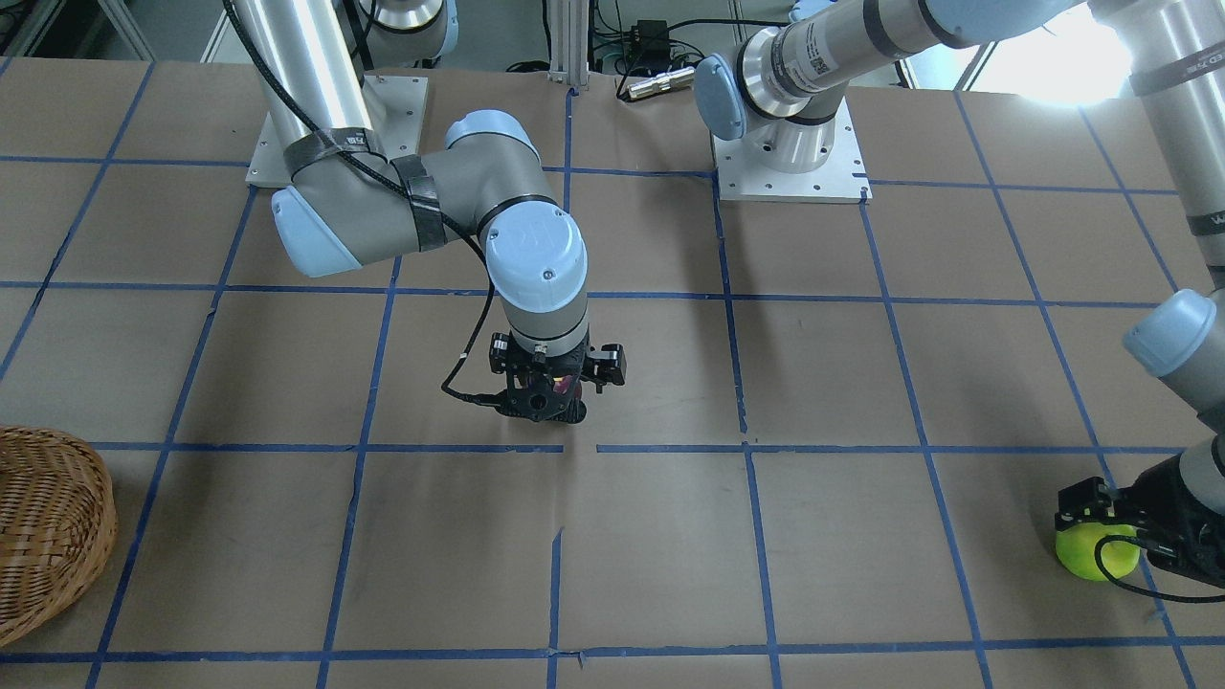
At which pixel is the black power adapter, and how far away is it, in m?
(647, 43), 2.286 m
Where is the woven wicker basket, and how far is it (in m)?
(58, 511), 0.768 m
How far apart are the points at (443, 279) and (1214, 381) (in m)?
0.88
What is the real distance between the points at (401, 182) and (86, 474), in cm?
54.8
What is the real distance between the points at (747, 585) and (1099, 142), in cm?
103.2
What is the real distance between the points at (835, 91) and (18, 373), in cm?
118.0
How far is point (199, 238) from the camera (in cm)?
99.0
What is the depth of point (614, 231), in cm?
103.5
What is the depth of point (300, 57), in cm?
52.3
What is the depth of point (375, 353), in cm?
90.9
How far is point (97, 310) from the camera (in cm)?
91.8
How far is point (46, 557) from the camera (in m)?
0.74
